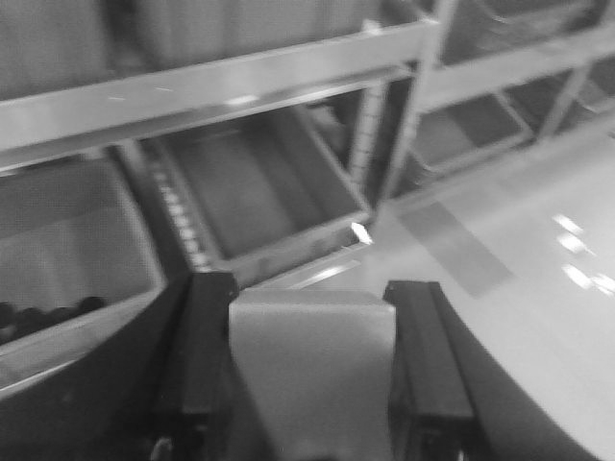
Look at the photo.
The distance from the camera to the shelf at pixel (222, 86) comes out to 626 millimetres.
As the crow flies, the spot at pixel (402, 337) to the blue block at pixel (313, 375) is 22 millimetres.
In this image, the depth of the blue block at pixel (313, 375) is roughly 101 millimetres.
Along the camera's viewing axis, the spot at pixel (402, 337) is 93 millimetres out.
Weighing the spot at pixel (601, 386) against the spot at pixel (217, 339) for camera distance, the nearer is the spot at pixel (217, 339).
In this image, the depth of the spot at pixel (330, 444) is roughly 104 millimetres.
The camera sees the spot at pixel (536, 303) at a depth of 1370 millimetres.
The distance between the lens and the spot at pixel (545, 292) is 1401 millimetres.
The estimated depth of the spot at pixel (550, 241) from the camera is 1533 millimetres.
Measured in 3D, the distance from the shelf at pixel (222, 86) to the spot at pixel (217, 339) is 573 millimetres.
